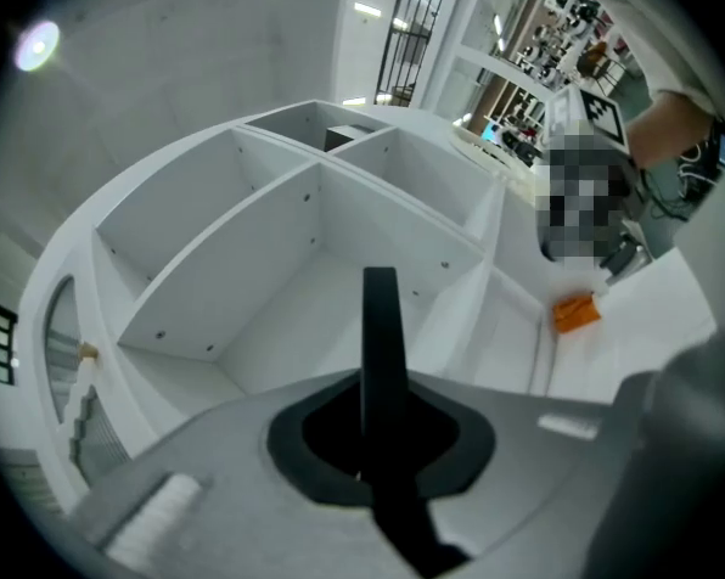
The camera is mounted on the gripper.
What's the camera's distance to the shelf seen at <275, 251>? [cm] Reply in plain English.
Maybe 35.1 cm.
So how far away from us is pixel <489, 269> in this picture? [cm] Reply in plain English.
That's 23.7 cm.
If I'm looking through this camera, how far away is pixel <399, 145>? [cm] Reply in plain English.
Pixel <399, 145> sits about 44.2 cm away.
